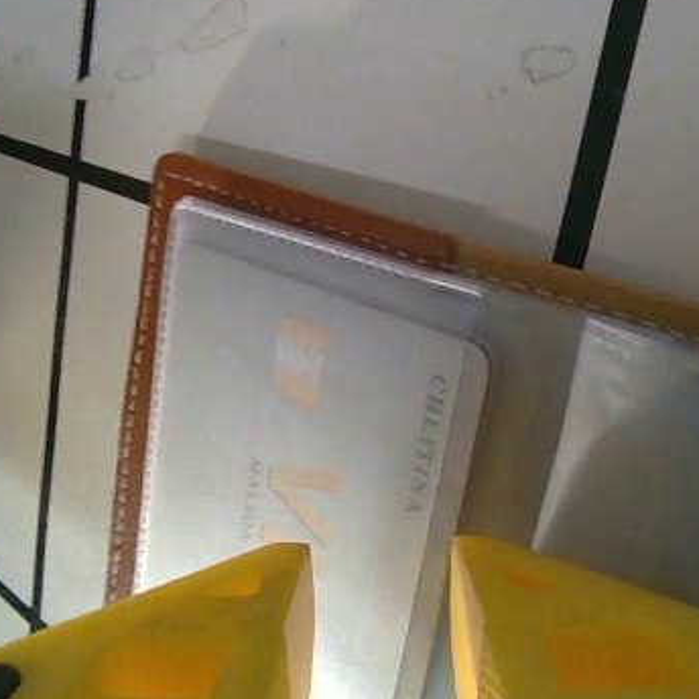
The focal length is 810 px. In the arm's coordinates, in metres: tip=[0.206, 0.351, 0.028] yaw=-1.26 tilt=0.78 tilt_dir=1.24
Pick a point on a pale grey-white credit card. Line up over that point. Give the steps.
Pale grey-white credit card: pixel (309, 421)
Going straight down, the gripper lands at: (422, 560)
Offset right in the picture ≈ -0.018 m
Offset up in the picture ≈ 0.016 m
Picture right, in the arm's axes = (cos(yaw), sin(yaw)) = (cos(-1.26), sin(-1.26)) = (0.306, -0.952)
Picture up, in the arm's axes = (-sin(yaw), cos(yaw)) = (0.952, 0.306)
Move = offset right × picture right + offset up × picture up = -0.018 × (0.306, -0.952) + 0.016 × (0.952, 0.306) = (0.010, 0.022) m
New position = tip + move = (0.206, 0.351) + (0.010, 0.022) = (0.216, 0.373) m
Distance to move = √(0.010² + 0.022²) = 0.024 m
Lined up already (within 0.02 m)? 0.024 ≥ 0.02, so no
